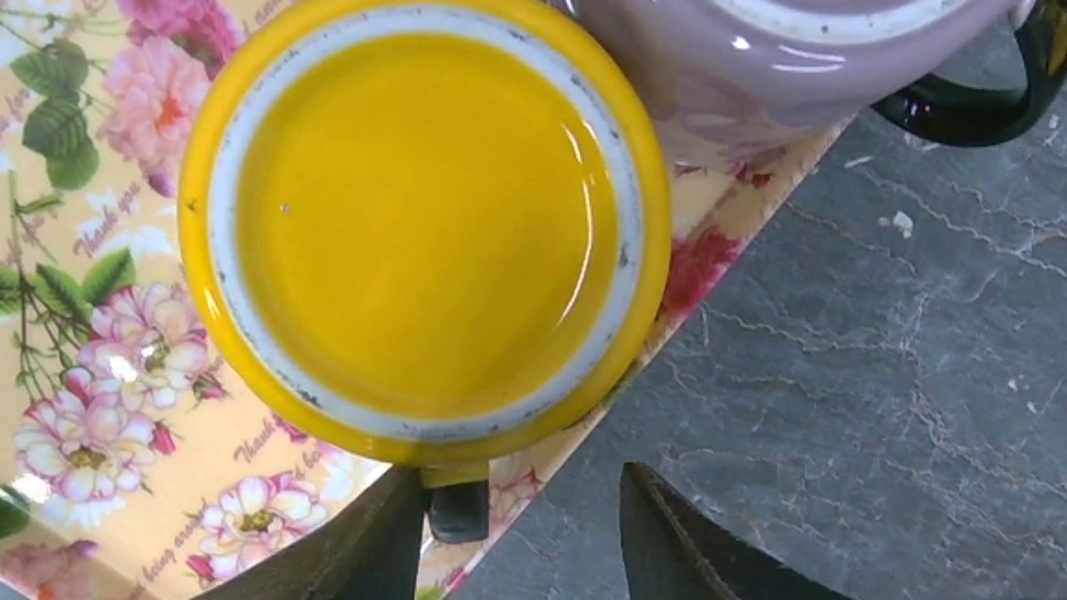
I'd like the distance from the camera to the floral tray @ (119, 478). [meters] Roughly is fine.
Estimated at 0.21 m.
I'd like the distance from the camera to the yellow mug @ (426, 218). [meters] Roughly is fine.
Estimated at 0.12 m.
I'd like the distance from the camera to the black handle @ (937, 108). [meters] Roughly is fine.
Estimated at 0.18 m.
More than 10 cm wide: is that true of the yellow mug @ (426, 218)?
no
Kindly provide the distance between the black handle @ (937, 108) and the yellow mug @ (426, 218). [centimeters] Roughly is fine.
Close to 14 cm.
